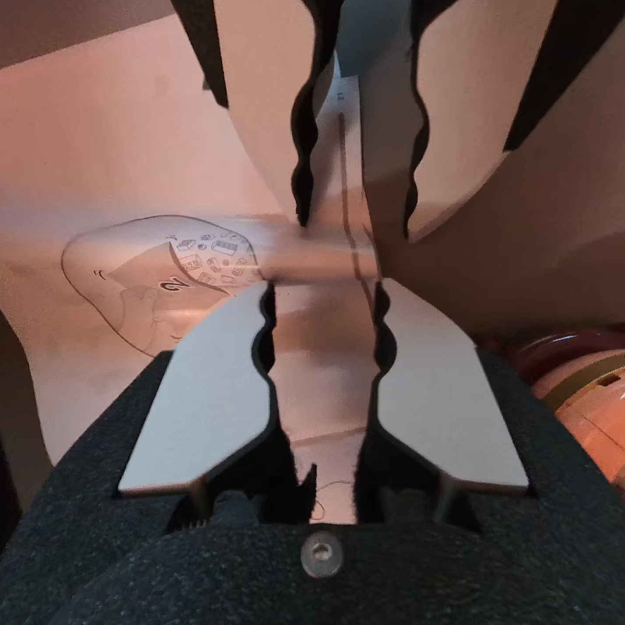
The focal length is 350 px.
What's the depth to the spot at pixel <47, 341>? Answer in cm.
~17.9 centimetres
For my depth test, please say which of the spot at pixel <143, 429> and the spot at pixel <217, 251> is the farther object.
the spot at pixel <217, 251>
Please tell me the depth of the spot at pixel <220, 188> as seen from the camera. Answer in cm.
~15.9 centimetres
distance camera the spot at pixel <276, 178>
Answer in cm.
~12.6 centimetres
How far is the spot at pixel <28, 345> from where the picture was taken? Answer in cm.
~18.0 centimetres
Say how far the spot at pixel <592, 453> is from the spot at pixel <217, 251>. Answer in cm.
~14.6 centimetres
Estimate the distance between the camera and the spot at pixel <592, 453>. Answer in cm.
~9.6 centimetres
